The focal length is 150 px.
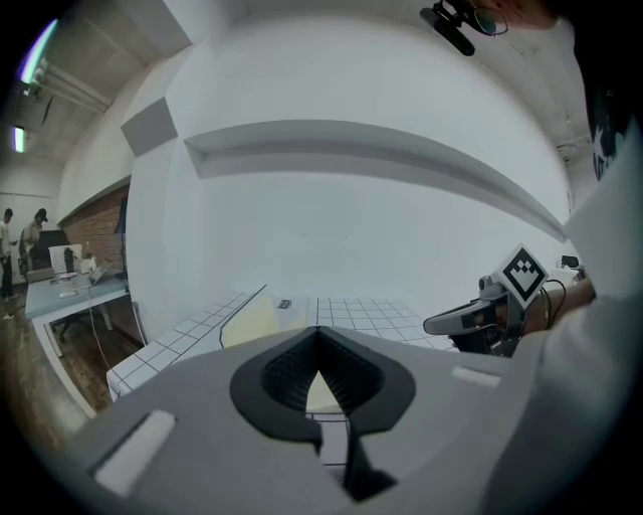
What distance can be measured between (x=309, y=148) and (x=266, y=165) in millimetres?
216

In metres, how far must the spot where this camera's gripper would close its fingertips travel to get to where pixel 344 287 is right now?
0.596

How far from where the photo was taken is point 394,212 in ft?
2.165

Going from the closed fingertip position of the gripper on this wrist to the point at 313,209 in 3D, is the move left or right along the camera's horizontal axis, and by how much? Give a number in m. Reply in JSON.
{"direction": "left", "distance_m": 0.038}

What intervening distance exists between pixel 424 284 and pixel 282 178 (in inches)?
34.43

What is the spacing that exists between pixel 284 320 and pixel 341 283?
317 mm

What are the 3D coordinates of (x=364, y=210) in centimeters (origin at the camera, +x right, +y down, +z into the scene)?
(19.7, -20.5, 65.7)

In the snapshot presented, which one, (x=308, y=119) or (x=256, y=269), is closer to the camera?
(x=308, y=119)

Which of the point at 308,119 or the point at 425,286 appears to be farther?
the point at 425,286

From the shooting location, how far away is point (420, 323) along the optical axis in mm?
458

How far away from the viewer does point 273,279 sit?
68.0 cm

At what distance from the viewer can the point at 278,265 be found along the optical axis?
674 mm

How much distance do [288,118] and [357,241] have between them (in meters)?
0.585

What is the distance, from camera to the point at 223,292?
0.683m

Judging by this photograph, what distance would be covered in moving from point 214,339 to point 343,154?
0.848 meters

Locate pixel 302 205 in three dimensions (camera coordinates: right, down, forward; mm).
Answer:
(-79, -222, 649)

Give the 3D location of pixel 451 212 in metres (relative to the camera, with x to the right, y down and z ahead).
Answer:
(0.718, -0.237, 0.664)

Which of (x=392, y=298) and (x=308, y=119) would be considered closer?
(x=308, y=119)

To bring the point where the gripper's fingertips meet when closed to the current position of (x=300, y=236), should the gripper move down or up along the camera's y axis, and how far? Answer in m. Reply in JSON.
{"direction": "up", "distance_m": 0.137}

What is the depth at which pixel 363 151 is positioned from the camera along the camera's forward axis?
0.626m

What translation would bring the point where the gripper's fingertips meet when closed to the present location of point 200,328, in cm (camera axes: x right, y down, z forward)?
(-36.0, 15.9, 24.0)

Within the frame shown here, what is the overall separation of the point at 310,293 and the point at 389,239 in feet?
1.454

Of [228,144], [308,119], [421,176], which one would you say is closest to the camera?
[308,119]

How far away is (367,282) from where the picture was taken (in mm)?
689

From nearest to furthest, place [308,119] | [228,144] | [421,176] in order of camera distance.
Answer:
[308,119] < [228,144] < [421,176]

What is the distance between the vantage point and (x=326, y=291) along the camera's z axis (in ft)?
2.262

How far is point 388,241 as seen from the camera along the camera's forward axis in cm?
67.3
